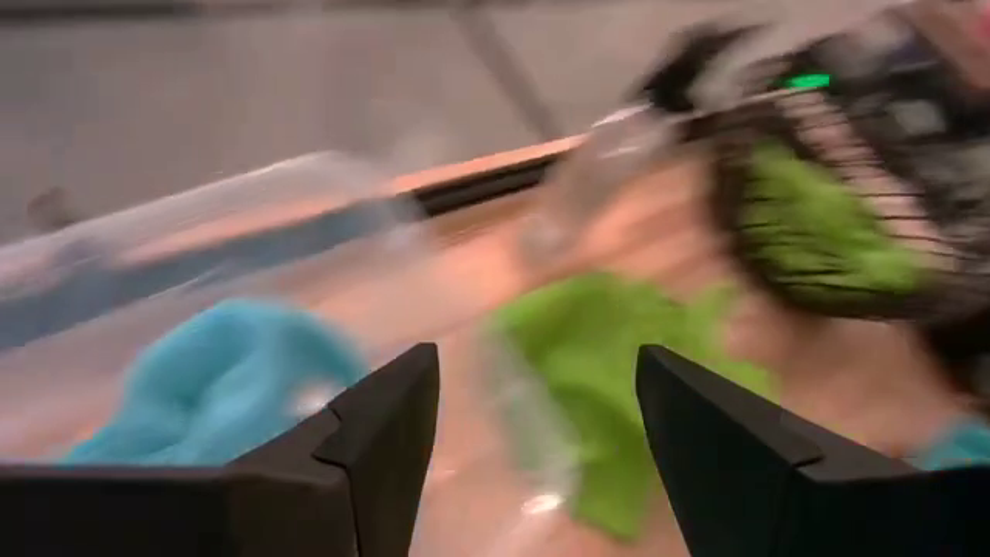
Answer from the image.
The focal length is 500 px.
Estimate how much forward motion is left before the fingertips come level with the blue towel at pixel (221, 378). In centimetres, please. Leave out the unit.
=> 10.0
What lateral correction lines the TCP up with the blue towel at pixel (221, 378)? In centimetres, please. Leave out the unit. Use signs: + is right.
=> -13.5
